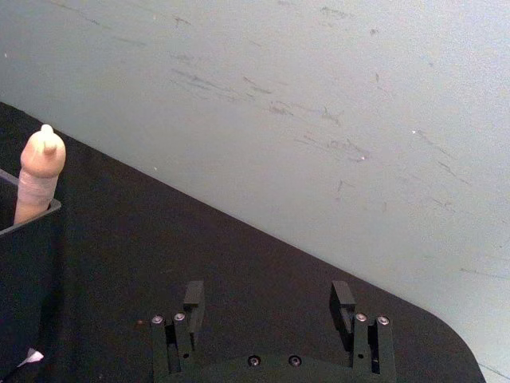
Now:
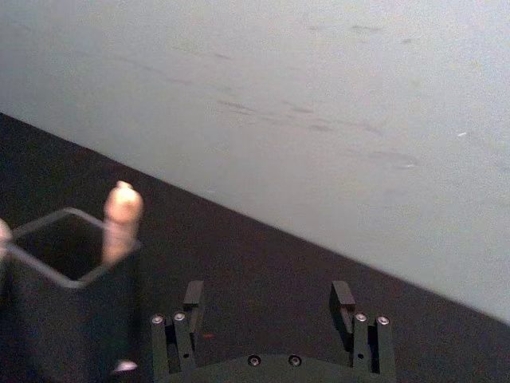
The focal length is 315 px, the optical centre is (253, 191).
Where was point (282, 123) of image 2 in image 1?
[240, 101]
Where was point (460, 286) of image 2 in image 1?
[396, 279]
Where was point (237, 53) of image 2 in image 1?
[198, 18]
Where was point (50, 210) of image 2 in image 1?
out of view
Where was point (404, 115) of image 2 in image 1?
[362, 106]
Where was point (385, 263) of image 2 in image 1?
[329, 254]
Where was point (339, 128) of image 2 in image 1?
[298, 112]
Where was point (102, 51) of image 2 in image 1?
out of view
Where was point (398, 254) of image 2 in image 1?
[343, 245]
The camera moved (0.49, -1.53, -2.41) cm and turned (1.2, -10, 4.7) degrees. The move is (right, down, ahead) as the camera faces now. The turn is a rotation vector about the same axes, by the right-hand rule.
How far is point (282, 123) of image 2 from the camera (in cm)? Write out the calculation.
Match in image 1: (240, 101)
Lens distortion: small
Corrected for the turn = (240, 101) rotated by (-1.2, 10, -4.7) degrees = (288, 107)
Parallax in y = 107 - 123 = -16 px
Pixels from centre = 107 - 191 = -84 px
Depth = (focal length * move down - pixels from centre * move ahead) / parallax = (315 * (-1.53) - (-84) * (-2.41)) / (-16) = (-481.95 - 202.44) / (-16) = -684.39 / (-16) = 42.8 cm
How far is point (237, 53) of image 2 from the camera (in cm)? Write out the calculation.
Match in image 1: (198, 18)
Lens distortion: small
Corrected for the turn = (198, 18) rotated by (-1.2, 10, -4.7) degrees = (241, 32)
Parallax in y = 32 - 53 = -21 px
Pixels from centre = 32 - 191 = -159 px
Depth = (focal length * move down - pixels from centre * move ahead) / parallax = (315 * (-1.53) - (-159) * (-2.41)) / (-21) = (-481.95 - 383.19) / (-21) = -865.14 / (-21) = 41.2 cm
